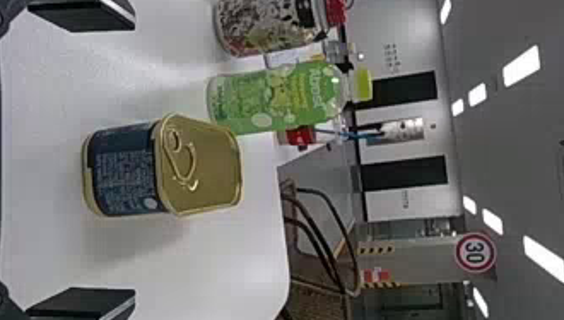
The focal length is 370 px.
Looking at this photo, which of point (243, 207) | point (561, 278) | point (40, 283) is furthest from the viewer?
point (561, 278)

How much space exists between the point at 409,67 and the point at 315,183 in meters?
4.490

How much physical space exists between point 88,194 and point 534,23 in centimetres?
476.6

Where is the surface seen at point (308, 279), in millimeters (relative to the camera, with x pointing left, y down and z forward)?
(-126, 556, 1722)

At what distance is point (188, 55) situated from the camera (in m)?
0.334

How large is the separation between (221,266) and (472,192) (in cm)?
761.8

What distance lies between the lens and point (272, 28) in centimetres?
37.2

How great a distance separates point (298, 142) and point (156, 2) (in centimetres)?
63.3

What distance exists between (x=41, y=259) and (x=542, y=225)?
16.431ft

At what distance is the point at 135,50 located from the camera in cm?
26.4

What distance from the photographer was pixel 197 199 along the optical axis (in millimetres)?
222

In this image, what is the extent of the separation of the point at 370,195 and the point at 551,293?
188.13 inches

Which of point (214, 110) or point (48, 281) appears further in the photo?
point (214, 110)

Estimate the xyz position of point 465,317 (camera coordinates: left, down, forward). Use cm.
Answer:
(-414.3, 355.4, 804.0)

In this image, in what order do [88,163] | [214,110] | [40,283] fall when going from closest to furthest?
[40,283] → [88,163] → [214,110]

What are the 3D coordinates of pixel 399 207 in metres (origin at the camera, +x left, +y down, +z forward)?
(-2.723, 1.111, 8.435)

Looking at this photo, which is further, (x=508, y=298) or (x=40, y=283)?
(x=508, y=298)

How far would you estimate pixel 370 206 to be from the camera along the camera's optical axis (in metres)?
8.638

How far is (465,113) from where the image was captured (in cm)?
691.7

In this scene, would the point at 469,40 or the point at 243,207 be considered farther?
the point at 469,40

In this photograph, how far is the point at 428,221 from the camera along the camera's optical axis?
326.09 inches

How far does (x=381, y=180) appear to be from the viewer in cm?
851.2

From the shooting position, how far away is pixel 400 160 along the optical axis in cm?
834.5
